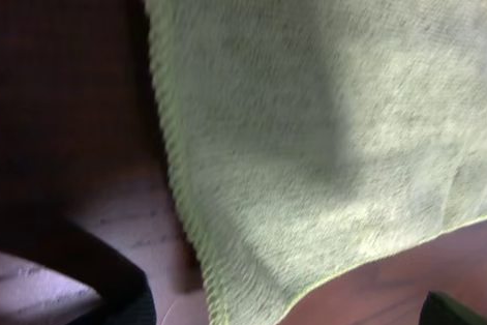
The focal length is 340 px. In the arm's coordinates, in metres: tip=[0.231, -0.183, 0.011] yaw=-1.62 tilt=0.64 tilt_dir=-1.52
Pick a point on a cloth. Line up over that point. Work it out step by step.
Cloth: pixel (372, 118)
Spot straight below the gripper: (263, 288)
Gap right in the image ≈ 0.056 m
Gap up in the image ≈ 0.044 m
Image right, in the arm's axes = (cos(yaw), sin(yaw)) = (cos(-1.62), sin(-1.62)) = (-0.049, -0.999)
Image up, in the arm's axes = (-sin(yaw), cos(yaw)) = (0.999, -0.049)
Move = gap right * image right + gap up * image up = 0.056 * (-0.049, -0.999) + 0.044 * (0.999, -0.049) = (0.041, -0.058) m
Goal = tip + move = (0.231, -0.183) + (0.041, -0.058) = (0.272, -0.241) m
Length of the move = sqrt(0.041^2 + (-0.058)^2) = 0.071 m
Lined up before the move (within 0.02 m)? 0.071 >= 0.02, so no
